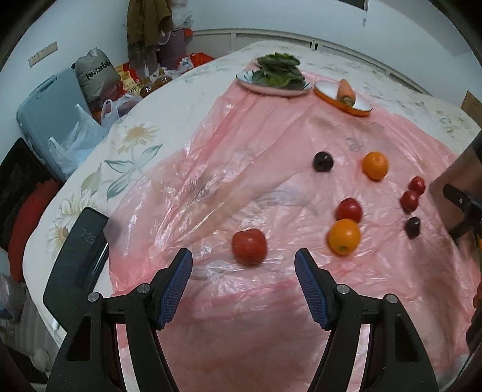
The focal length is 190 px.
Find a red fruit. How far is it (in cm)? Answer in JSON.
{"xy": [249, 246], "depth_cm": 15.2}
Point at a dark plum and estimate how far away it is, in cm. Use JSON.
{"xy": [323, 161], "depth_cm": 22.2}
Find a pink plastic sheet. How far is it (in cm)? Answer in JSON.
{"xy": [271, 332], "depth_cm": 12.2}
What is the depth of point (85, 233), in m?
0.167
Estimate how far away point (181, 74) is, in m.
1.334
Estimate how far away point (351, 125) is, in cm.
30.2
